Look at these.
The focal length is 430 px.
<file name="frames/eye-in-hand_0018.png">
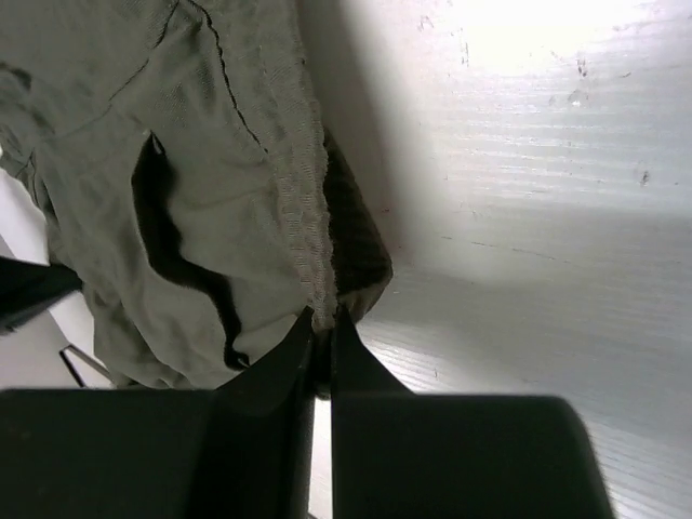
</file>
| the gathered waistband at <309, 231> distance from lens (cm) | 14 |
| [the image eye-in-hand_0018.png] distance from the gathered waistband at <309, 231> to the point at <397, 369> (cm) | 8 |
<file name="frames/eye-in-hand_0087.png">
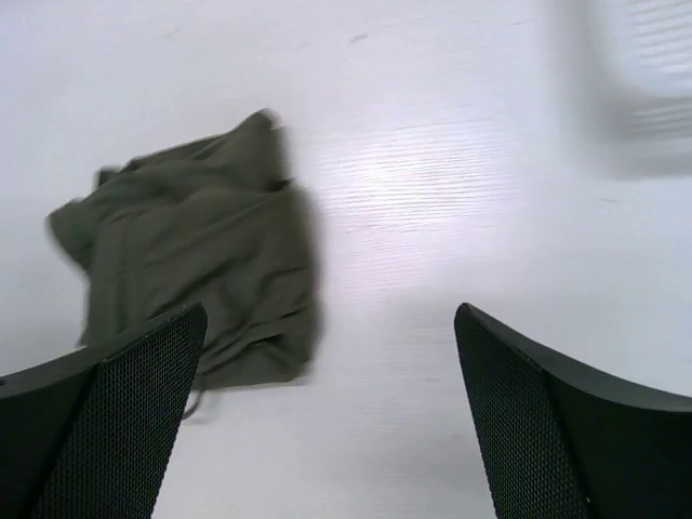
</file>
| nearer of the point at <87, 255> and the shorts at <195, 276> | shorts at <195, 276> |
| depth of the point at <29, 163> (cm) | 49 |
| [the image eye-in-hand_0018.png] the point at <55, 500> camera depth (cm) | 3 |
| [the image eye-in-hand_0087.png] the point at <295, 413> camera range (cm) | 40 |
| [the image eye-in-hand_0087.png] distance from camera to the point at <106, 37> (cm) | 47 |
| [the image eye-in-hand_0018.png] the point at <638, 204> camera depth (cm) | 10 |
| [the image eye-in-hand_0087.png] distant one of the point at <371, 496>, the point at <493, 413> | point at <371, 496> |
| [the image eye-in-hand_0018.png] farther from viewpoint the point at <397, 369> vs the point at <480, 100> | point at <397, 369> |
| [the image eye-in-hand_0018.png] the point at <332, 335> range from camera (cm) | 11 |
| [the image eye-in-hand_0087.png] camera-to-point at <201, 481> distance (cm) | 42 |
